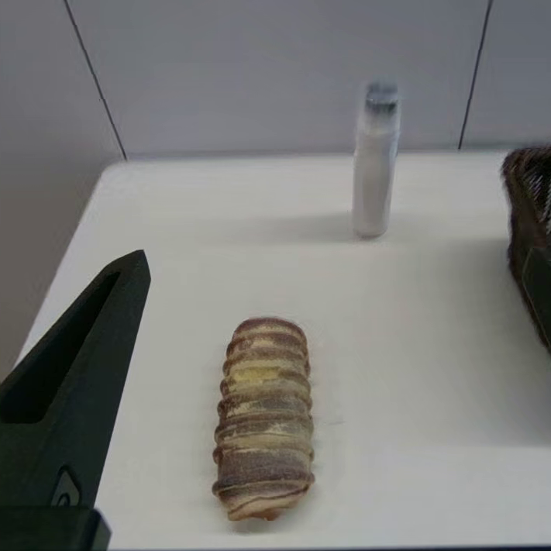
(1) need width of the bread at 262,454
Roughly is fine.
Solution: Approx. 64 millimeters.
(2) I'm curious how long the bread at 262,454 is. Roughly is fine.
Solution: Approx. 145 millimeters.
